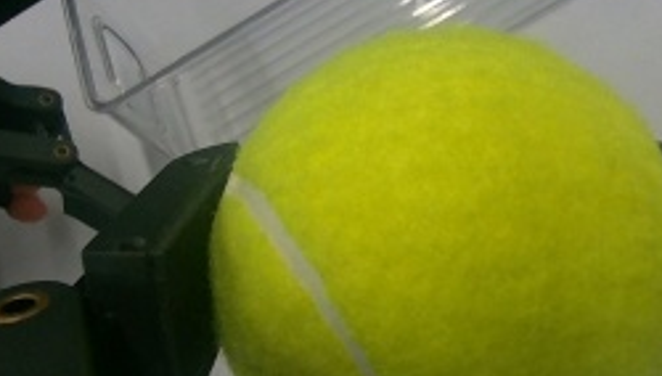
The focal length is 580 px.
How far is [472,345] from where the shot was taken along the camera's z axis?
0.205 ft

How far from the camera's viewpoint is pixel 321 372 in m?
0.07

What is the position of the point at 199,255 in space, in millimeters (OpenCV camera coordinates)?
(-18, 9, 82)

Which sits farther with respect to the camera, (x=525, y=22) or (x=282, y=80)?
(x=282, y=80)

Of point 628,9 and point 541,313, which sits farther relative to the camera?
point 628,9

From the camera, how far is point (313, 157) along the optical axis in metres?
0.07

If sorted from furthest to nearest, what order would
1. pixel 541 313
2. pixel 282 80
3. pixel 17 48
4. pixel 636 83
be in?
pixel 17 48, pixel 282 80, pixel 636 83, pixel 541 313

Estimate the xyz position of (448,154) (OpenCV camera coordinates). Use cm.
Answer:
(1.4, -0.4, 6.5)

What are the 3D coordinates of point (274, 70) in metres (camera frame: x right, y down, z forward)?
(-0.026, -0.056, 0.278)

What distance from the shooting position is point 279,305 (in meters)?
0.07

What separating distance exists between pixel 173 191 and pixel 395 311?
0.133ft

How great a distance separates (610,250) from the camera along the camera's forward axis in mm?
65

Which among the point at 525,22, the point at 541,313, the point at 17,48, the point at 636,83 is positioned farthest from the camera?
the point at 17,48

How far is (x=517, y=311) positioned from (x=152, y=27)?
289 millimetres

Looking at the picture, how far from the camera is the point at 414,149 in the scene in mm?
66

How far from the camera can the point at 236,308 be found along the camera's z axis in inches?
2.96

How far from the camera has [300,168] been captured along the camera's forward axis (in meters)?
0.07

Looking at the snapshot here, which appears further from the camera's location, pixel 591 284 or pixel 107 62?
pixel 107 62

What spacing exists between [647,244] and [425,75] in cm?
3.5

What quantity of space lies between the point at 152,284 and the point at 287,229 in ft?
0.06

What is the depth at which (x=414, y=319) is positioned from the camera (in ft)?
0.21

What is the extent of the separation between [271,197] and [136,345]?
0.03 meters

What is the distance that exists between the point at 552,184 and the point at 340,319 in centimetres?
2.9
